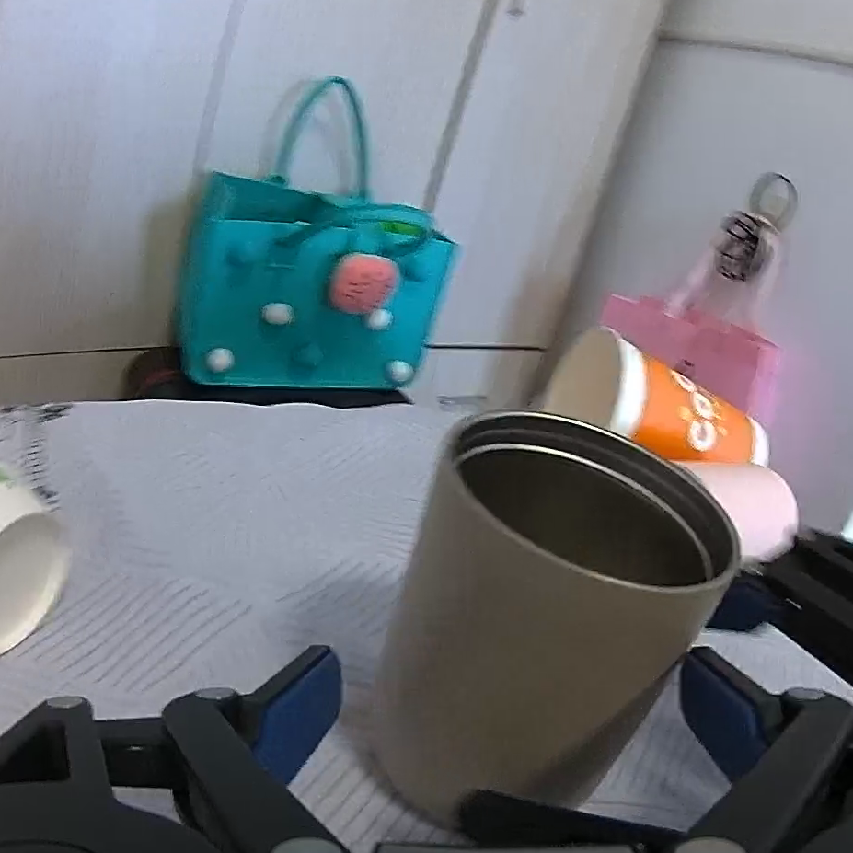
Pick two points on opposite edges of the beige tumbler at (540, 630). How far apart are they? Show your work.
True span: about 6.5 cm
Edges: (402, 589), (669, 669)
Apparent span = sqrt((669 - 402)^2 + (669 - 589)^2) = 279 px
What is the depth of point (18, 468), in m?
0.243
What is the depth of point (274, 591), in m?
0.244
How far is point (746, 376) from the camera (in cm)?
86.8
